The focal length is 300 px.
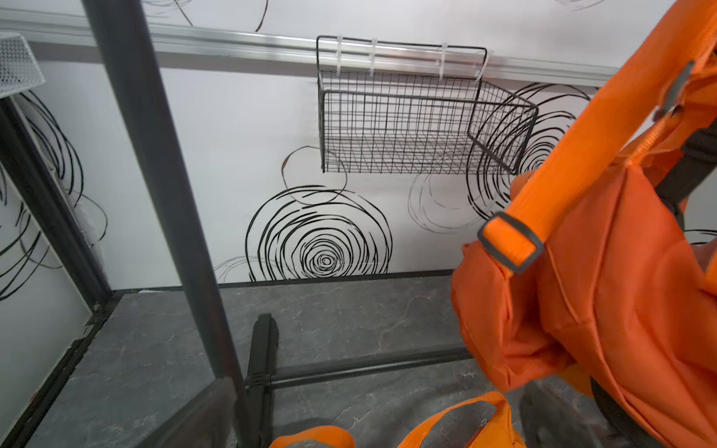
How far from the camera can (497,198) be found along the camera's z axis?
651 mm

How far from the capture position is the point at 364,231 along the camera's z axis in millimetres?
652

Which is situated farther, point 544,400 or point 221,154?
point 221,154

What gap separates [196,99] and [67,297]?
0.407 m

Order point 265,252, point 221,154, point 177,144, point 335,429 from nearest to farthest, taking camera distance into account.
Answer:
point 177,144, point 335,429, point 221,154, point 265,252

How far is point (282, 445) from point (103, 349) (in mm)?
340

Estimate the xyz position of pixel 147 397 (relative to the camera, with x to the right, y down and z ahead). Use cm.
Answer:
(-30.1, 23.3, 44.7)

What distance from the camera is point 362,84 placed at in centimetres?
46.4

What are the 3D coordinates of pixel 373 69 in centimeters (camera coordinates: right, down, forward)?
(2.3, -21.6, 44.0)

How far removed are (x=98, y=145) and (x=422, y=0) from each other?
549mm

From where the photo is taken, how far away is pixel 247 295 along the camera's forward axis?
0.607 m

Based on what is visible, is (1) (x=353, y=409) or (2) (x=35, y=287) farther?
(2) (x=35, y=287)

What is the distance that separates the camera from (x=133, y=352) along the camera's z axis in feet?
1.646

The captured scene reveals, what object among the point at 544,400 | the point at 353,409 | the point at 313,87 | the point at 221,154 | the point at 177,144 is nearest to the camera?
the point at 544,400

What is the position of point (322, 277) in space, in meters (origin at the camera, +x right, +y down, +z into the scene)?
(-0.080, 0.115, 0.686)

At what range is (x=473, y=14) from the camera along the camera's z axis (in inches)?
17.61

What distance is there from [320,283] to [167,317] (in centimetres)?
27.6

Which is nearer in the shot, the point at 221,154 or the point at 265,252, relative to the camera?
the point at 221,154

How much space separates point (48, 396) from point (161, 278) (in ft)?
0.735

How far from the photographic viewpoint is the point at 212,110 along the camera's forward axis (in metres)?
0.488

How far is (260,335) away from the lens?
0.492 metres

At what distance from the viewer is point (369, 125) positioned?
522mm

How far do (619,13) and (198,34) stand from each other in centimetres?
66.0
